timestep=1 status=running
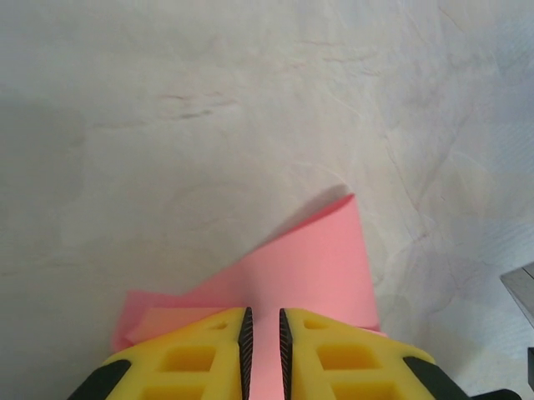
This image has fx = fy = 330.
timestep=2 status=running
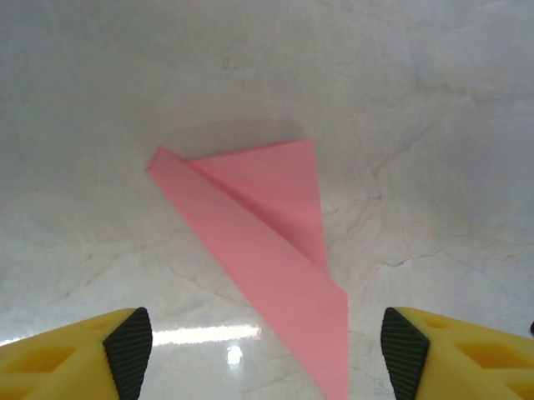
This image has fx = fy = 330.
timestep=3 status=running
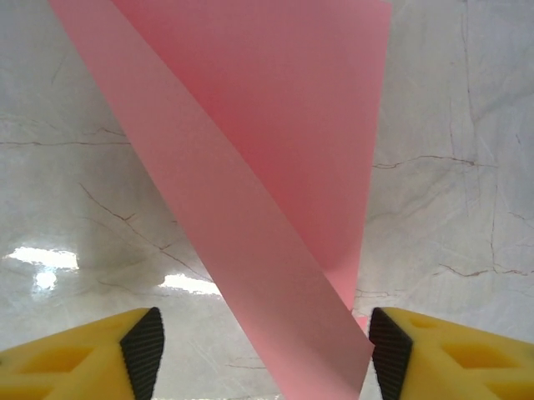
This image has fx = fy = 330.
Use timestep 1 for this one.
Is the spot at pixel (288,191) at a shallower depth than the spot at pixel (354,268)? yes
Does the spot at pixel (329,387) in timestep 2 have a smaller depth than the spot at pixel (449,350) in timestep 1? no
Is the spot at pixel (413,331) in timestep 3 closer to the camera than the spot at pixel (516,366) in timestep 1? yes
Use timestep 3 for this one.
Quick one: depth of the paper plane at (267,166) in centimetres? 10.4 cm
